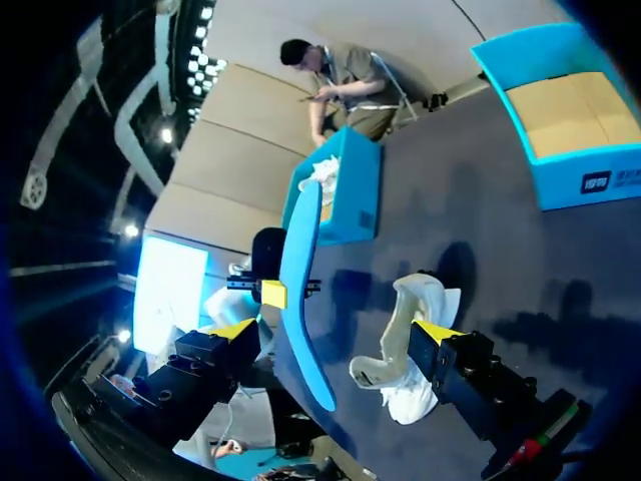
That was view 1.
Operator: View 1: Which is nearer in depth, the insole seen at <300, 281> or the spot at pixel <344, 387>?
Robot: The insole seen at <300, 281>
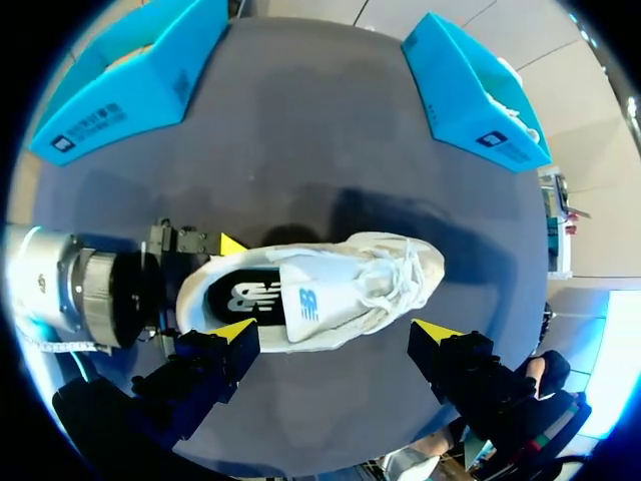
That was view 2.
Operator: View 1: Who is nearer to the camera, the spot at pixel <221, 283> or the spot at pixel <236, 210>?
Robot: The spot at pixel <221, 283>
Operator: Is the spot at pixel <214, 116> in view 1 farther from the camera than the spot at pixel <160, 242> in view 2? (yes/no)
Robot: Yes
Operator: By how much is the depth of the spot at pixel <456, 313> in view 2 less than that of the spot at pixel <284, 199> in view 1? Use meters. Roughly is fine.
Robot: 2.1 meters
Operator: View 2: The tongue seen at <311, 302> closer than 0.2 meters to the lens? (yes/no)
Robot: Yes
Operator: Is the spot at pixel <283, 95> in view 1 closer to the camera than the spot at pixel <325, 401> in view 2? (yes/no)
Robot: No
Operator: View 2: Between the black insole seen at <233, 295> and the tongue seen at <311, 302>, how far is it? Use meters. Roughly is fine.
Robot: 0.1 meters
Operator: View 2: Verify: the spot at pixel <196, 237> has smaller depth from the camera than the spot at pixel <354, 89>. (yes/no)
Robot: Yes
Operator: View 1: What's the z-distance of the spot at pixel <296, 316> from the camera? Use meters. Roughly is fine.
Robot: 0.2 meters
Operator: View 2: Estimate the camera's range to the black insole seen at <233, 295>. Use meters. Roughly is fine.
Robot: 0.2 meters
